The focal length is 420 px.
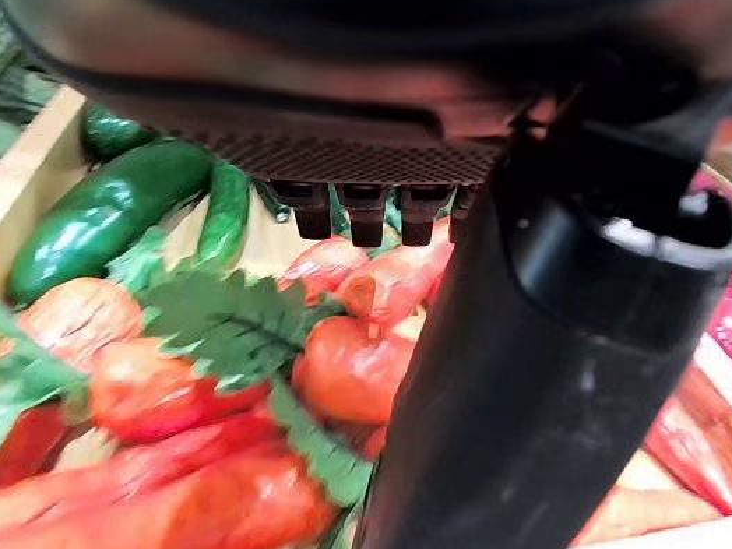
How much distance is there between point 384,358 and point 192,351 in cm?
7.3

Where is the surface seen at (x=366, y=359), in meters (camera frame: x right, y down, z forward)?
(0.001, 0.034, 0.168)

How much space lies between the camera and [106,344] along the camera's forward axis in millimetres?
170

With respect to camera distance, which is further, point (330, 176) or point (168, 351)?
point (168, 351)

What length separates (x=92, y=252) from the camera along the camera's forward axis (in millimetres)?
229

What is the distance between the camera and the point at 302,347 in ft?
0.56

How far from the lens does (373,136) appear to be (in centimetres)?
6.3

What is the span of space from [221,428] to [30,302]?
11.9cm

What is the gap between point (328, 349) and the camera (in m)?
0.17

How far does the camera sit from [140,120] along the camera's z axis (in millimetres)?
64

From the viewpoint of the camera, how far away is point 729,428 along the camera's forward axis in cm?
21.3

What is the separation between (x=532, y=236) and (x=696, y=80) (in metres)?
0.03

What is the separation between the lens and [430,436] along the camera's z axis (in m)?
0.07

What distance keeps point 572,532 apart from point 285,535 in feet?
0.34

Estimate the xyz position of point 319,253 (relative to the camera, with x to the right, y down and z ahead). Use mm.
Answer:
(-27, -12, 258)

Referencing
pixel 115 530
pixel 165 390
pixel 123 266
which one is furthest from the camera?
pixel 123 266

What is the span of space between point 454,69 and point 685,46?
0.03 metres

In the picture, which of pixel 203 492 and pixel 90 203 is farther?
pixel 90 203

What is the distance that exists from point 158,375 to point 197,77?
0.447 ft

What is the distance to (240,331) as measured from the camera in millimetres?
167

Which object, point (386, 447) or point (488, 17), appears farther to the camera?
point (386, 447)

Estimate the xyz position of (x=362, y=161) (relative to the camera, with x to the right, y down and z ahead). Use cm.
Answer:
(0.0, -2.0, 7.5)

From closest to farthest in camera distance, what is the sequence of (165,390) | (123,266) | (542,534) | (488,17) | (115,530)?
(488,17) < (542,534) < (115,530) < (165,390) < (123,266)
